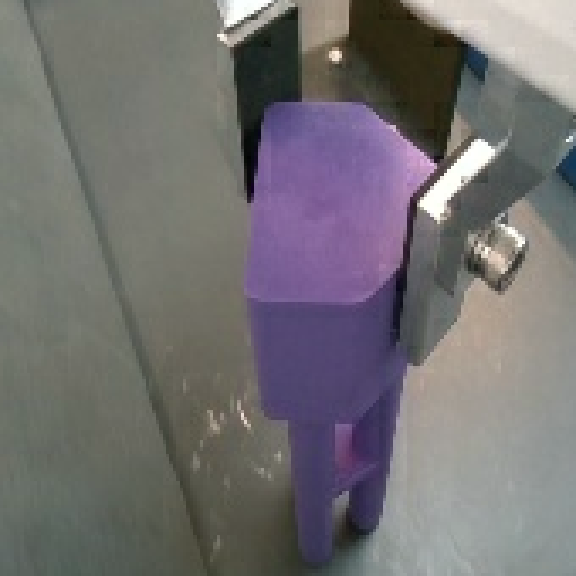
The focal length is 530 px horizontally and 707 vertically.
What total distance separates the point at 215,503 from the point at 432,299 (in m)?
0.170

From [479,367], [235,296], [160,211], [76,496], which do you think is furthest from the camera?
[160,211]

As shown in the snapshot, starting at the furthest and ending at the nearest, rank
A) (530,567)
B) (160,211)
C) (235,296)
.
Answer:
1. (160,211)
2. (235,296)
3. (530,567)

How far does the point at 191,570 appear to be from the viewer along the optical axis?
21.7 centimetres

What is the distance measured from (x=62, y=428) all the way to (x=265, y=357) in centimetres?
13.6

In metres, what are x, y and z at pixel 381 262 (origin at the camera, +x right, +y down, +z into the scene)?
(0.020, -0.004, 0.115)

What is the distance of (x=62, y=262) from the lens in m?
0.284

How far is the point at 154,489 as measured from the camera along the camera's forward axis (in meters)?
0.231

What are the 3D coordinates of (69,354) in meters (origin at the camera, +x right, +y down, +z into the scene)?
(-0.101, 0.023, 0.248)

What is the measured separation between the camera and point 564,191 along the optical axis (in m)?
0.346

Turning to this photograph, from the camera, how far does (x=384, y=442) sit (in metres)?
0.185

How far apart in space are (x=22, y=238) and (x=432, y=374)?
0.716 feet

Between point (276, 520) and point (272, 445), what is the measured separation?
30mm

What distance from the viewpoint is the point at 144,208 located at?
1.136 feet

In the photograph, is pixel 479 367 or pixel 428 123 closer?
pixel 479 367

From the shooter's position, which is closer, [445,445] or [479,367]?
[445,445]

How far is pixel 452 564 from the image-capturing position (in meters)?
0.231

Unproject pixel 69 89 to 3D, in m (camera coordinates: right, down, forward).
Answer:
(-0.161, -0.109, 0.408)

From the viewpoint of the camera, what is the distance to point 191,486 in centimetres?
25.4

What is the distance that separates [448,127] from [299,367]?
0.263 meters

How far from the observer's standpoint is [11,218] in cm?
27.9

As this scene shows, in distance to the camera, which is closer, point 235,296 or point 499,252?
point 499,252

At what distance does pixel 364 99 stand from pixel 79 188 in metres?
0.197
